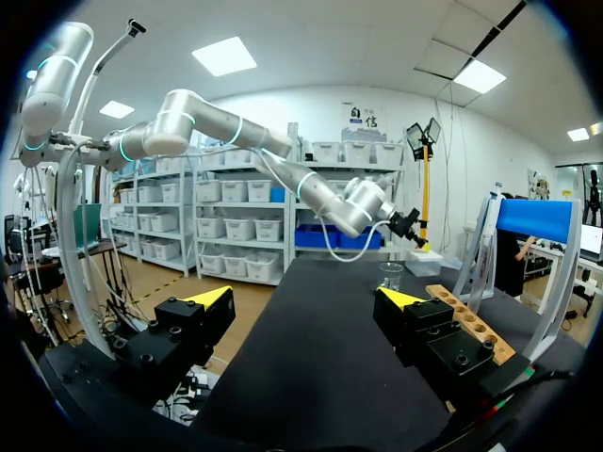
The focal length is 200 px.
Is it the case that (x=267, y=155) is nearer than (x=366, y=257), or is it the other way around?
(x=267, y=155)

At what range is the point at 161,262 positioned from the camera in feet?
7.44

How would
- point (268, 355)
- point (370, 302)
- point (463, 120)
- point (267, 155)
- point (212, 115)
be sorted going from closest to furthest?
point (268, 355) < point (370, 302) < point (212, 115) < point (267, 155) < point (463, 120)

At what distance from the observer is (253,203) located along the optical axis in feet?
6.63

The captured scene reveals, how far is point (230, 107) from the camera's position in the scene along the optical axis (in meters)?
2.49

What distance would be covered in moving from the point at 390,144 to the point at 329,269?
163.8 cm

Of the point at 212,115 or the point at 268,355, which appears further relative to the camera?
the point at 212,115

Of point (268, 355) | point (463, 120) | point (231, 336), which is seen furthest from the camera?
point (463, 120)

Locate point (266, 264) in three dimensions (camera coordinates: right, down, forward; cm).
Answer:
(-41.3, 46.2, 202.8)

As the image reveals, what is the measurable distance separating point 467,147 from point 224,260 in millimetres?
3673

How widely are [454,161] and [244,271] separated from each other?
3102 millimetres

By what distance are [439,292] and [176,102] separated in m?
0.74

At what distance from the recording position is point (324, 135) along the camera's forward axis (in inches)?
92.87

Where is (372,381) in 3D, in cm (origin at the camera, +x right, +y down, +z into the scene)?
(9.3, 22.4, 19.5)

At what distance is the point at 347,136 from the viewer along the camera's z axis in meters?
2.32

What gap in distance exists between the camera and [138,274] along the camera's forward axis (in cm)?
193.0

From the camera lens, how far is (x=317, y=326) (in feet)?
1.15

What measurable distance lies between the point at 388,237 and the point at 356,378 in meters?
2.35

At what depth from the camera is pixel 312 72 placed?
202.6cm

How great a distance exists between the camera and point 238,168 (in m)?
2.05

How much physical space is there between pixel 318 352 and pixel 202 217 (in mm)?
2713

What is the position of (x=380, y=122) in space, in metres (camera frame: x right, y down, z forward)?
(0.974, -1.269, 2.248)

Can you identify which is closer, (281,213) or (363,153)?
(363,153)
